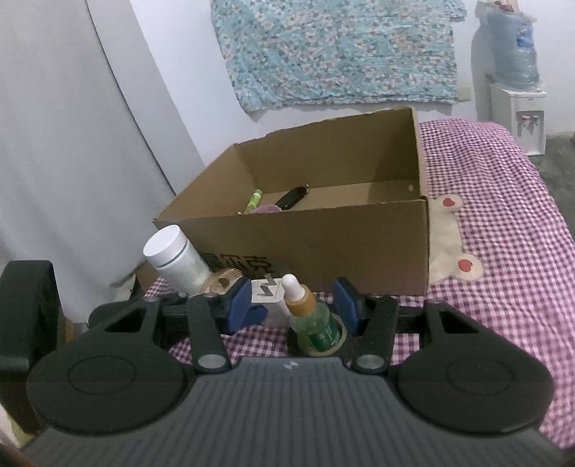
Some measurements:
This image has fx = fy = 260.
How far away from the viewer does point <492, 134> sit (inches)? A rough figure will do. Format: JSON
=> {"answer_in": 14}
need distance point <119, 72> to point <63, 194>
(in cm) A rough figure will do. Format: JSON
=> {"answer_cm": 62}
